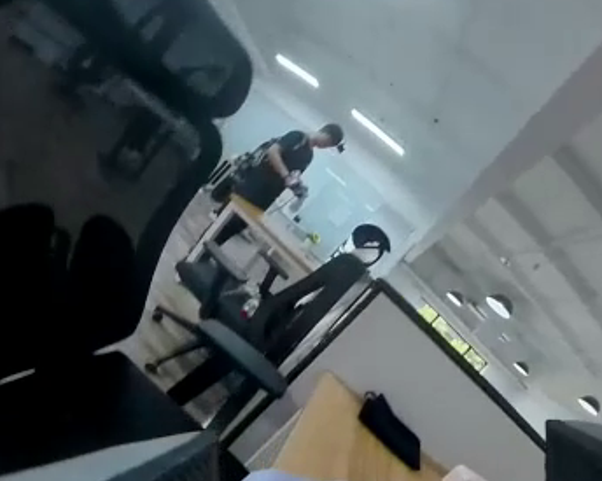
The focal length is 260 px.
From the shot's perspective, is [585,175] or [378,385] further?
[585,175]

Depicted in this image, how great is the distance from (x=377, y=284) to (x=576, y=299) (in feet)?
18.086

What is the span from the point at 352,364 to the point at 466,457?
1.412 feet

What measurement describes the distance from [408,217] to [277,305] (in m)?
4.919

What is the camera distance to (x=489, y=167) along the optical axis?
5.187 ft

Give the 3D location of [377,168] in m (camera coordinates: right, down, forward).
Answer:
(1.536, -1.570, 5.542)

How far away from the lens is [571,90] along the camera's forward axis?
2.282 feet

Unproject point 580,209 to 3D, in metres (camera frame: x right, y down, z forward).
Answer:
(3.565, -0.675, 2.320)

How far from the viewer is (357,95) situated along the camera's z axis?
5.424 meters

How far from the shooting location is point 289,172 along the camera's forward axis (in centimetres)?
229.6

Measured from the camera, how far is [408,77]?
3970 mm

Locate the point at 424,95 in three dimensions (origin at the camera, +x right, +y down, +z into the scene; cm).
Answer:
(185.6, -252.8, 399.1)

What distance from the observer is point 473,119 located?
3.381m

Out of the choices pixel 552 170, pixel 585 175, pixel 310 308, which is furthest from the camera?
pixel 552 170

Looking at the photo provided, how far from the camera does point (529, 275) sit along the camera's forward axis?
13.820 feet

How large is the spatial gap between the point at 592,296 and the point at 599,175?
2672 mm

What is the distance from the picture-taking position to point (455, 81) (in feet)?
10.300

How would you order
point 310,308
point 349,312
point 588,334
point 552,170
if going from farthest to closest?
point 588,334
point 552,170
point 310,308
point 349,312

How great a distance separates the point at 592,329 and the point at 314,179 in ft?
22.116

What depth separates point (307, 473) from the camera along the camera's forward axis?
0.853 ft

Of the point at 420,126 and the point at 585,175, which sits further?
the point at 420,126

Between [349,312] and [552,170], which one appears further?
[552,170]
